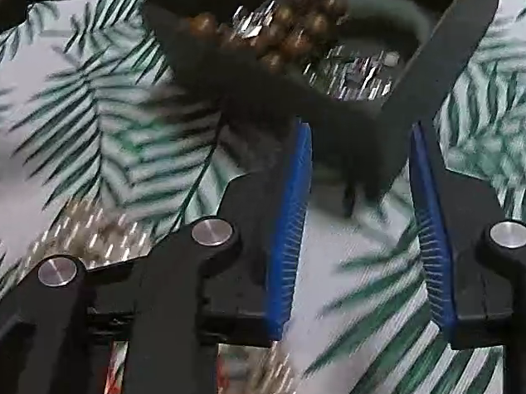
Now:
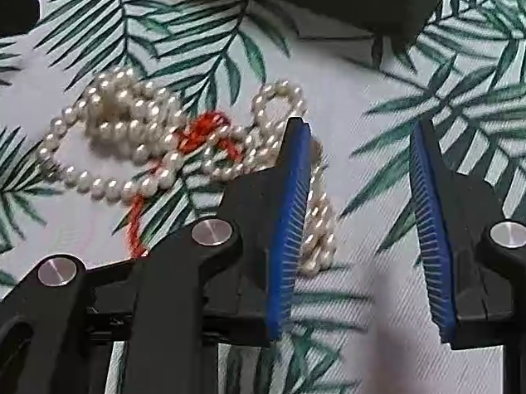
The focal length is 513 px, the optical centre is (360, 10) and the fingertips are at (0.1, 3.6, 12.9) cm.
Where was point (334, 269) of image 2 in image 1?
out of view
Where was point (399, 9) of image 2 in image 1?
[372, 162]
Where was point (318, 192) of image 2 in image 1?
[282, 352]
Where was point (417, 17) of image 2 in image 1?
[391, 166]
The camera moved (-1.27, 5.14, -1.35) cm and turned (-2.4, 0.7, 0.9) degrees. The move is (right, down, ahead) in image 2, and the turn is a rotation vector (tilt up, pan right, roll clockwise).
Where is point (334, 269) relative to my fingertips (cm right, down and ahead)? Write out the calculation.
Same point in image 1: out of view, so can't triangulate
Depth ≈ 14.8 cm
Right of the camera ≈ -0.8 cm
Down from the camera ≈ 8.2 cm
From the fingertips = (right, down, depth) - fingertips = (-0.8, 8.2, 14.8) - (0.1, 3.6, 12.9) = (-0.9, 4.6, 1.9) cm
Between the fingers? no
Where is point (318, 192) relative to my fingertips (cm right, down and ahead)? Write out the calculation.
Same point in image 1: (282, 352)
Lens distortion: too large to triangulate
Depth ≈ 16.5 cm
Right of the camera ≈ -1.4 cm
Down from the camera ≈ 6.2 cm
From the fingertips = (right, down, depth) - fingertips = (-1.4, 6.2, 16.5) - (0.1, 3.6, 12.9) = (-1.5, 2.6, 3.6) cm
Between the fingers? no
